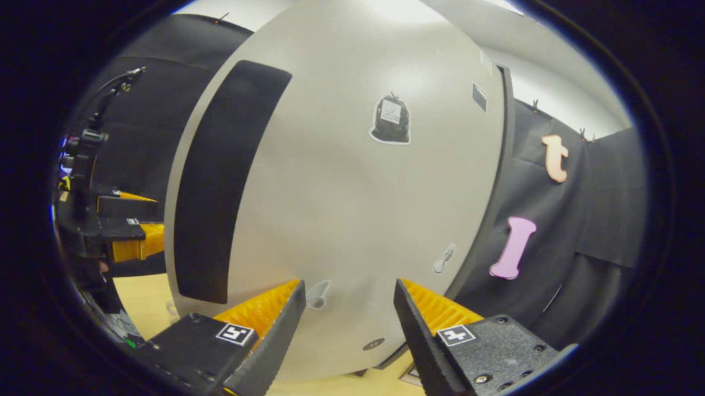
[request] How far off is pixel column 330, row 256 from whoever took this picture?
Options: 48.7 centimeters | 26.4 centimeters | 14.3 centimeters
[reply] 14.3 centimeters
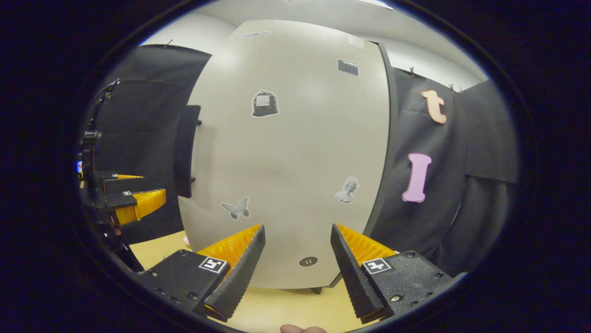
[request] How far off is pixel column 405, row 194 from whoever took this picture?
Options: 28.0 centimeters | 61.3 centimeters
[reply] 61.3 centimeters
